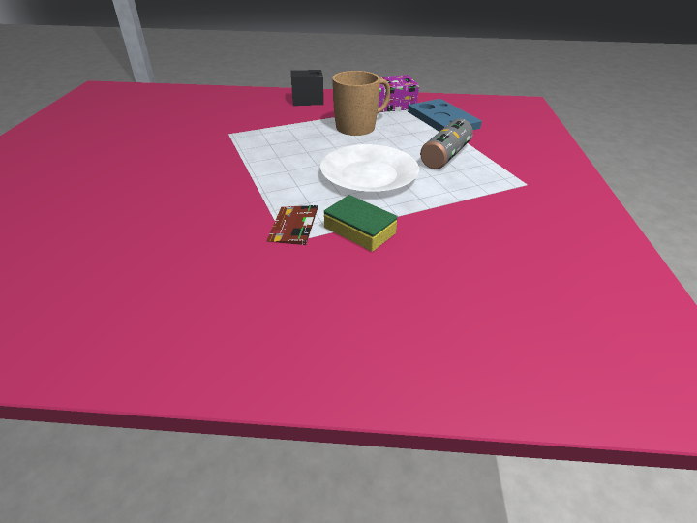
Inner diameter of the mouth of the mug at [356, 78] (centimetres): 8.6 cm
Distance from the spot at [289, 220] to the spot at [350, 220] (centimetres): 10.6 cm
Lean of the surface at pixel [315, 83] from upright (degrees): 0 deg
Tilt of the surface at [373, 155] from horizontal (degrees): 23 deg
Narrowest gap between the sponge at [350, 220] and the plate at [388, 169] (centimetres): 3.7 cm
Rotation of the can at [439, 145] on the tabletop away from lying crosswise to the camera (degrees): 57 deg
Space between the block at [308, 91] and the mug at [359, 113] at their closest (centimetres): 10.4 cm
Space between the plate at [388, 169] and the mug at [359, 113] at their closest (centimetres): 7.9 cm
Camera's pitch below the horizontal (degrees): 40 deg
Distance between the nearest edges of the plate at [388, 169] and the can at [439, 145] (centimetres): 1.5 cm
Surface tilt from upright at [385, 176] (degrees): 90 deg
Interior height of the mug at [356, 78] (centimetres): 10.2 cm
